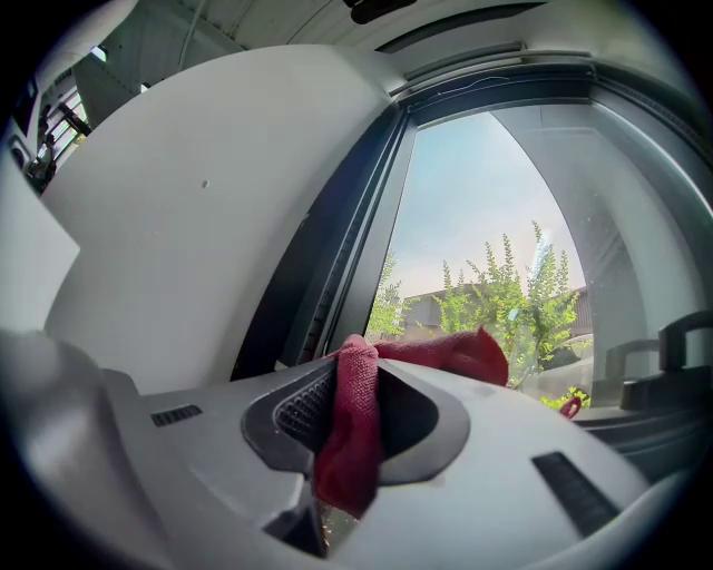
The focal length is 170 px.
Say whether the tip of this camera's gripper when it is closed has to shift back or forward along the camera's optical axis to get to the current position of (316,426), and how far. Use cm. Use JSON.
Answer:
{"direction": "back", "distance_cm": 3.2}

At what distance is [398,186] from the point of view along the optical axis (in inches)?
11.69

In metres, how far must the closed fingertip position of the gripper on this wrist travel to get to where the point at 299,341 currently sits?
0.06

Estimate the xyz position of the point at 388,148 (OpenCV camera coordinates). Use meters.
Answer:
(0.056, -0.261, 0.281)

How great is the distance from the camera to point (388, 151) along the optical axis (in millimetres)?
280

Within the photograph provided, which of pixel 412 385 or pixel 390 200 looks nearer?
pixel 412 385

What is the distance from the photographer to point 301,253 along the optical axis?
18.4 centimetres

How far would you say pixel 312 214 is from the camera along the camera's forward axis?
19.8 cm

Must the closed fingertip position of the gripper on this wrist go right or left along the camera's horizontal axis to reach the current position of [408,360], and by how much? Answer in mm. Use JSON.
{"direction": "right", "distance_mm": 38}

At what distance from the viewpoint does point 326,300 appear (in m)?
0.17

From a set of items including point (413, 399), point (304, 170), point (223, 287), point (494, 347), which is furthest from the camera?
point (304, 170)

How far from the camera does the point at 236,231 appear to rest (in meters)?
0.13

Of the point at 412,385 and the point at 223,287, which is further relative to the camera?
the point at 223,287

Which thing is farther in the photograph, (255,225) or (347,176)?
(347,176)

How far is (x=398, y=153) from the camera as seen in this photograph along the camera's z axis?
306mm

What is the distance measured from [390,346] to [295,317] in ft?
0.34

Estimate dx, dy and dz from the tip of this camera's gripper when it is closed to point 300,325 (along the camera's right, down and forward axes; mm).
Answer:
(-51, -9, 47)

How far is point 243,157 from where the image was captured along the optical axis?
12.9 centimetres

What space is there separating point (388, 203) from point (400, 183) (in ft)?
0.29

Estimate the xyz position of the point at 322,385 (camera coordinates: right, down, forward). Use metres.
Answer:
(-0.020, 0.057, 0.080)

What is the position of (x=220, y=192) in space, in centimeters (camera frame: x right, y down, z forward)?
(-12.9, -8.1, 11.8)

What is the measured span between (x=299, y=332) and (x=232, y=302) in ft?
0.23

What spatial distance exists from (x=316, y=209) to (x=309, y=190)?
2.7cm

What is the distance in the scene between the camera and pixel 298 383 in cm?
6.7

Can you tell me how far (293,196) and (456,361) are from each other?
22.3 cm

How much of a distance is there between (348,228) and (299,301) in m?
0.10

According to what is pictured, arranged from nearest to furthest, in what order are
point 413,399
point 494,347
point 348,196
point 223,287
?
point 413,399
point 494,347
point 223,287
point 348,196
